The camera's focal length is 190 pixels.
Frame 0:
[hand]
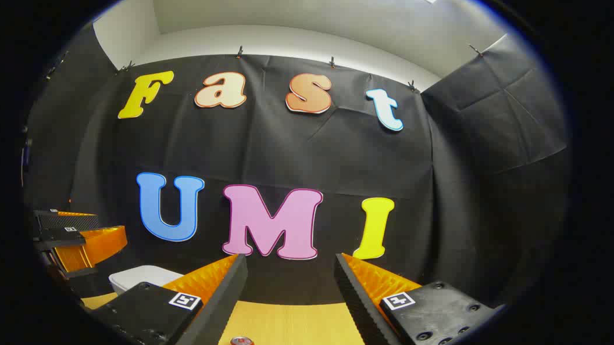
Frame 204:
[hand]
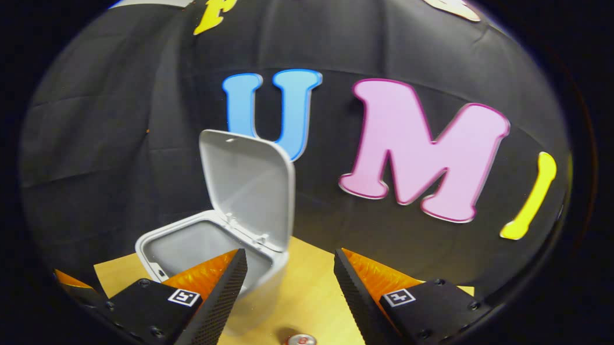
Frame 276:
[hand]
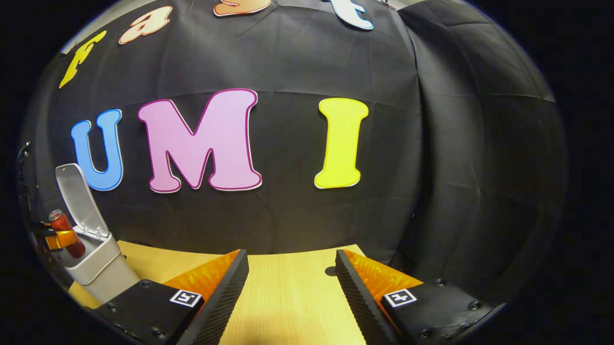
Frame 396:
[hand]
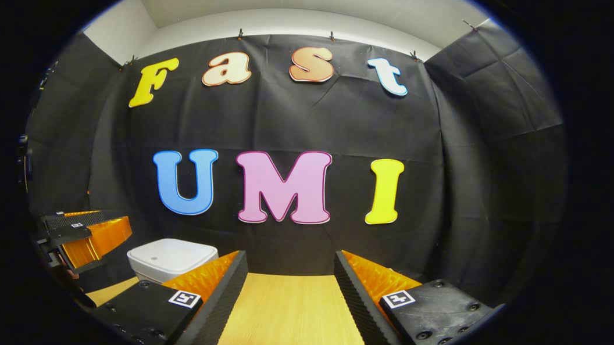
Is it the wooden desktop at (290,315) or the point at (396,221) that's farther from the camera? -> point at (396,221)
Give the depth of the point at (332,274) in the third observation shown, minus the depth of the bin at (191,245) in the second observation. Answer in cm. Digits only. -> 22.4
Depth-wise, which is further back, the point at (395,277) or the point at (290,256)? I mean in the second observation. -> point at (290,256)
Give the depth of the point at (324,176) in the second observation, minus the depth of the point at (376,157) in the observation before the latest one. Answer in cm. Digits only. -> -11.4
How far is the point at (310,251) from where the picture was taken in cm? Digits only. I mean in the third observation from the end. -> 63.5
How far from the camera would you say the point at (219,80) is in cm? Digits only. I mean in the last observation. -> 66.1
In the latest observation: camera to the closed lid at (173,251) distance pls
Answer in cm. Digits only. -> 35.8
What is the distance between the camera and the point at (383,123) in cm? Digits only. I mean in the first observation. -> 84.1
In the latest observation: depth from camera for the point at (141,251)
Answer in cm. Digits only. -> 29.7
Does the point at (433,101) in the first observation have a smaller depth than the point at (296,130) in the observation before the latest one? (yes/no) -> no
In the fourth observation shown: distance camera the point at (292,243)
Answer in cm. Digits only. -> 71.5
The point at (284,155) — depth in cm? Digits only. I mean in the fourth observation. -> 67.9
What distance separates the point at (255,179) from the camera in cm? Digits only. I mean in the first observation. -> 63.5
